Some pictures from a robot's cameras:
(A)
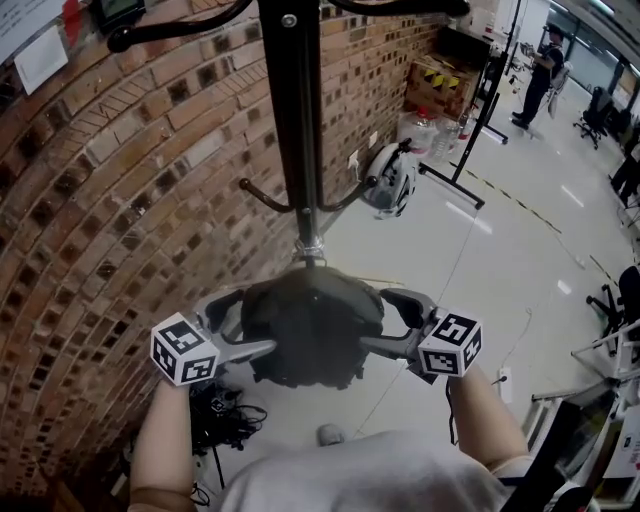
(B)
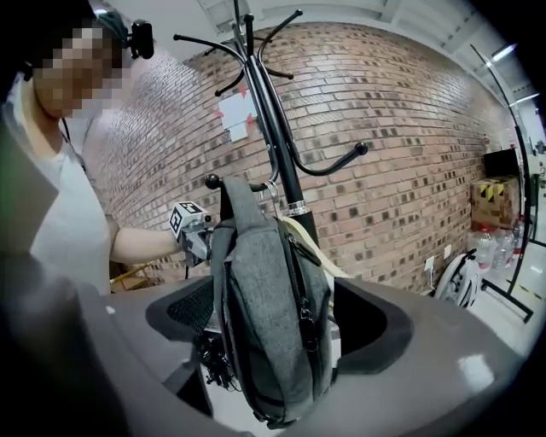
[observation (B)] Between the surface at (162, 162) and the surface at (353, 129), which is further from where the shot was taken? the surface at (162, 162)
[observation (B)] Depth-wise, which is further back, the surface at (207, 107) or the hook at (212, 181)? the surface at (207, 107)
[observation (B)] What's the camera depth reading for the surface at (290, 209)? around 0.230 metres
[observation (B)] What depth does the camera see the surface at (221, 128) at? around 0.602 metres
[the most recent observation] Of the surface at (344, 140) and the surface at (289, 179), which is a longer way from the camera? the surface at (344, 140)
